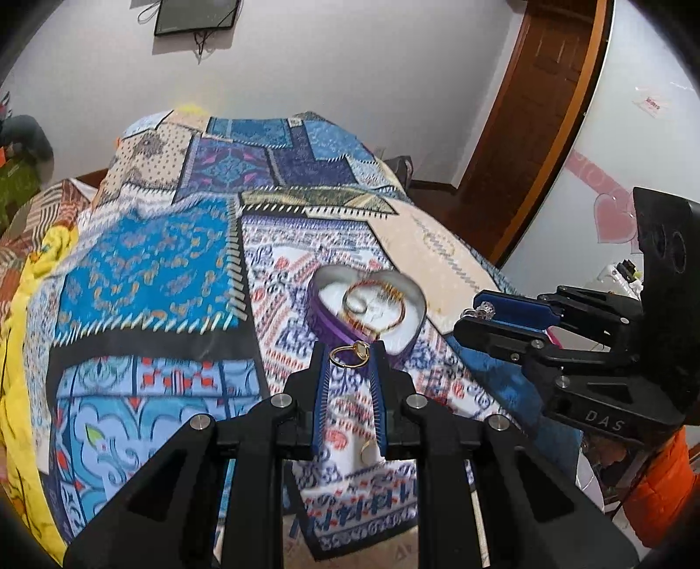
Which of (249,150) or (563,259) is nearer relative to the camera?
(249,150)

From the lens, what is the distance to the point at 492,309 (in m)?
0.155

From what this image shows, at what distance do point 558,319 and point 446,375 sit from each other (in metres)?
0.106

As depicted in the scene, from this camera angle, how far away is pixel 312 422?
7.2cm

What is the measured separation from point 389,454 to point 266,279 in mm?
202

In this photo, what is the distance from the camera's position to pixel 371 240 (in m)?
0.335

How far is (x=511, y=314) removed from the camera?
0.147 meters

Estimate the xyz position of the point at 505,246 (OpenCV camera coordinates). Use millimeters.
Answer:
(754, -174, 1150)

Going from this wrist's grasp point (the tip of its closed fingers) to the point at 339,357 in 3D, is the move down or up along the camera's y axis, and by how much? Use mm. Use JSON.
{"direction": "down", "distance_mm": 22}

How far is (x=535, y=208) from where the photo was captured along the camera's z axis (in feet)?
3.216

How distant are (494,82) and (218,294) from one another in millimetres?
2317

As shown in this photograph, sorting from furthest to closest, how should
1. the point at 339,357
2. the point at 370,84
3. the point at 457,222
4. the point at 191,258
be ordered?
the point at 457,222, the point at 370,84, the point at 191,258, the point at 339,357

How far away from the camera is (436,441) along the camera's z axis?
0.060 meters

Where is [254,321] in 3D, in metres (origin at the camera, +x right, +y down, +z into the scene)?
(-0.080, 0.033, 0.211)

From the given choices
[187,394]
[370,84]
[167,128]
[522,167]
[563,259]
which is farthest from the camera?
[522,167]

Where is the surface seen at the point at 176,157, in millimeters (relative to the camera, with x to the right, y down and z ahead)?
(-377, -269, 445)

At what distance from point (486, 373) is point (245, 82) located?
58.81 inches

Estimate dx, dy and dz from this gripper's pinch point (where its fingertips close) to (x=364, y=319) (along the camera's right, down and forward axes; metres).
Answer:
(0.011, -0.006, 0.076)

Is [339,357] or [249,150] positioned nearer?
[339,357]

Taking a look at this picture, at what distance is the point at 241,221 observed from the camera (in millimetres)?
278

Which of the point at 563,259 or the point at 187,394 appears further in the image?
the point at 563,259

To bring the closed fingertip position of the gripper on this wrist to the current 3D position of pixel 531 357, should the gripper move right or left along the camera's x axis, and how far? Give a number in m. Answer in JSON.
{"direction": "right", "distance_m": 0.082}

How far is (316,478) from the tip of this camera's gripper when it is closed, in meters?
0.091

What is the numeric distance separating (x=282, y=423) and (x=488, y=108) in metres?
2.330

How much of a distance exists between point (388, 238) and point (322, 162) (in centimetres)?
40.7

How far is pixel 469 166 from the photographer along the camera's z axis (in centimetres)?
191.7

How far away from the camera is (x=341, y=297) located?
0.219 m
